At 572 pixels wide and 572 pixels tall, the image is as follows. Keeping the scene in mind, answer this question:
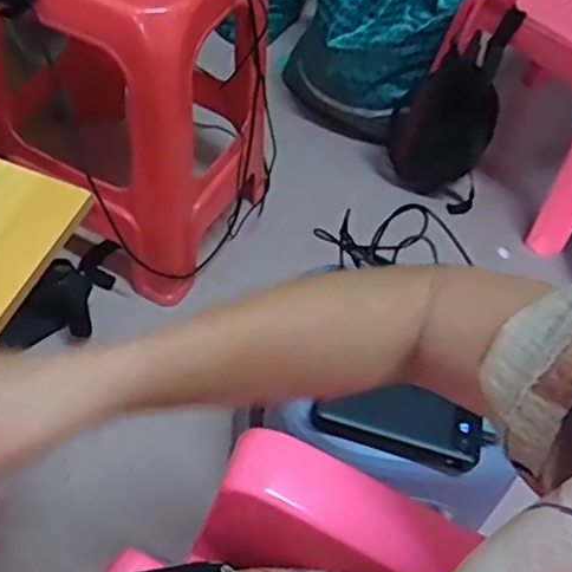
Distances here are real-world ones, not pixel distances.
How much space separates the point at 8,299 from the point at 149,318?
0.600 meters

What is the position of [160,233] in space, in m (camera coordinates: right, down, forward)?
(-0.187, -0.075, 0.951)

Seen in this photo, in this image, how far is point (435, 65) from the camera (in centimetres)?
116.2

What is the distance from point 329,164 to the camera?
1.280 metres

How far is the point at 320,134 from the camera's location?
1.301m

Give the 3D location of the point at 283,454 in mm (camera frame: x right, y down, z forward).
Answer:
(-4, 109, 420)

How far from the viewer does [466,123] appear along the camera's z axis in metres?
1.226

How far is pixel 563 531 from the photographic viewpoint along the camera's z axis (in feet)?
0.759

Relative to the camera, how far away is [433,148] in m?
1.240

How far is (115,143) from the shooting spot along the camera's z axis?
1166 millimetres

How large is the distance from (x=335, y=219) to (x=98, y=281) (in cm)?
46.4

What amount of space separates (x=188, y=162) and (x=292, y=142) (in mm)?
422

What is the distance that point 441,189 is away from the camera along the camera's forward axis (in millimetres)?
1284

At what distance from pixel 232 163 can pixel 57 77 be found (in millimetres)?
340

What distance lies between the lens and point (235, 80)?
107.4cm

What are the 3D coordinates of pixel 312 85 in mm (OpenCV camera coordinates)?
(36, -366, 1304)

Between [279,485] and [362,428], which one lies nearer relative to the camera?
[279,485]

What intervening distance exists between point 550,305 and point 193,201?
0.695 m

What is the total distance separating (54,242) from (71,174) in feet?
1.662
